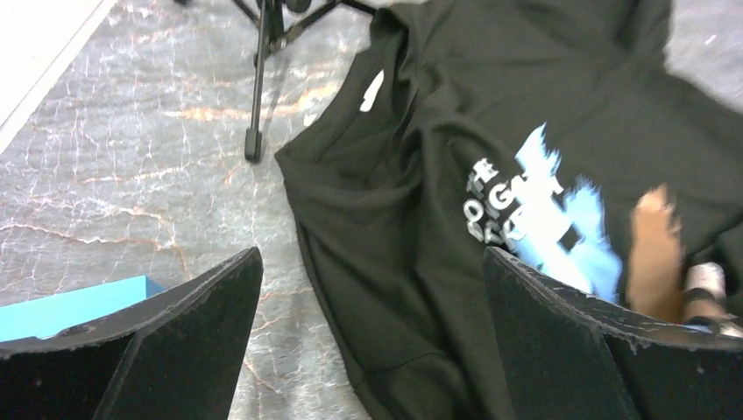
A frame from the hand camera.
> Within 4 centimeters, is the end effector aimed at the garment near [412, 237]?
No
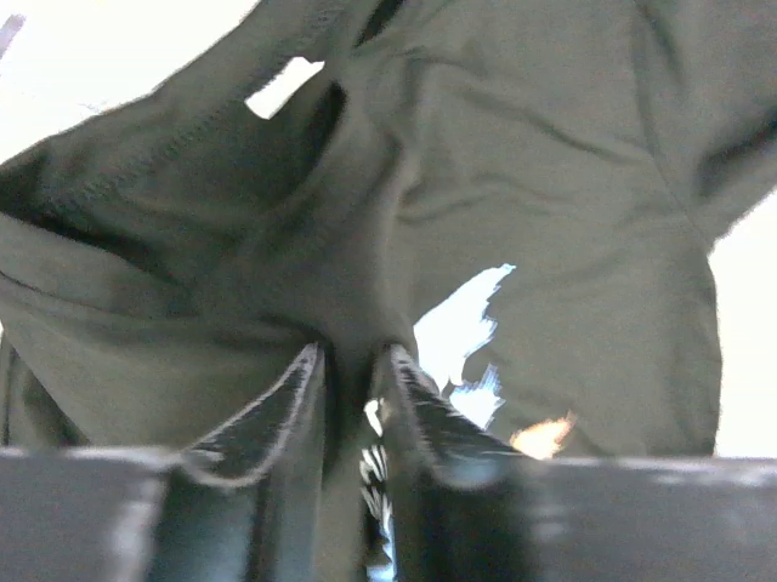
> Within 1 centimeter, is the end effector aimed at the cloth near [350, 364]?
No
